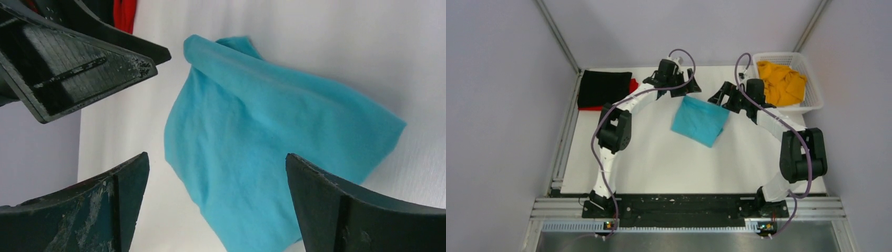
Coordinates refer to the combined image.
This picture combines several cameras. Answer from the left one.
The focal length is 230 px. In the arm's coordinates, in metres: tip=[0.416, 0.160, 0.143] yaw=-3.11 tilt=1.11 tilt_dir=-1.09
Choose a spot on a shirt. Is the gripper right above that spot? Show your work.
Shirt: at (273, 136)
Where the gripper would land: (295, 152)
Offset right in the image ≈ -0.013 m
Offset up in the image ≈ 0.016 m
Image right, in the arm's axes = (cos(yaw), sin(yaw)) = (cos(-3.11), sin(-3.11)) = (-1.000, -0.032)
Image up, in the arm's axes = (-sin(yaw), cos(yaw)) = (0.032, -1.000)
Move = offset right * image right + offset up * image up = -0.013 * (-1.000, -0.032) + 0.016 * (0.032, -1.000) = (0.014, -0.016) m
Goal = tip + move = (0.416, 0.160) + (0.014, -0.016) = (0.430, 0.144) m
Distance to move = sqrt(0.014^2 + (-0.016)^2) = 0.021 m
Lined up (within 0.02 m)? 0.021 >= 0.02, so no
